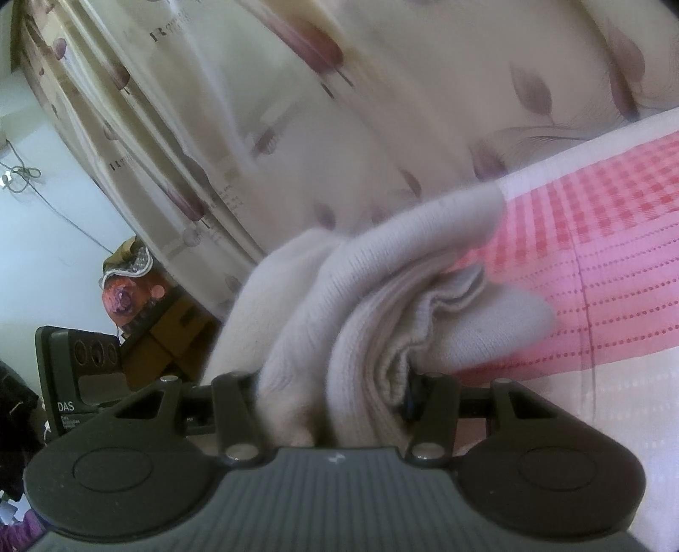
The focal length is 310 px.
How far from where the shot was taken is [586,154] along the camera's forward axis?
11.97 inches

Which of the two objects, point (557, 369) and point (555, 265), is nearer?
point (557, 369)

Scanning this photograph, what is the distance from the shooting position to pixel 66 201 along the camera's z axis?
114.1 centimetres

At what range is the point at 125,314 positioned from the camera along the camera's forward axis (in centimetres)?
97.7

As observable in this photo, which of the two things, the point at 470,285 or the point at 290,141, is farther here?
the point at 290,141

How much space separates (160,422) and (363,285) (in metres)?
0.069

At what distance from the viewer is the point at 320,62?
39.7cm

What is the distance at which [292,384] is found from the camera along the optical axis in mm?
89

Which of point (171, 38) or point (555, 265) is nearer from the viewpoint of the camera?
point (555, 265)

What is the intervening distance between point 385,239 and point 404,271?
12mm

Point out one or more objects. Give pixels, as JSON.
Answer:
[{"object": "pale wall", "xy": [51, 238]}, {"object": "loose cable", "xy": [26, 178]}]

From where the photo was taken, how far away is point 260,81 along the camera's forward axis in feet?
1.735

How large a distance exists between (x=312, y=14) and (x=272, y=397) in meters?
0.526

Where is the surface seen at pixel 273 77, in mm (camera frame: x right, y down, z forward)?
(-116, -394, 512)

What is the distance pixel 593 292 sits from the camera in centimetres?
17.7

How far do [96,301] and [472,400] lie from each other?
1652mm

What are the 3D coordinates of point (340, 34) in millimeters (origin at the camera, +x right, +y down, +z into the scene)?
(11, -383, 380)

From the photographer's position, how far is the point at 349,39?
0.385 meters
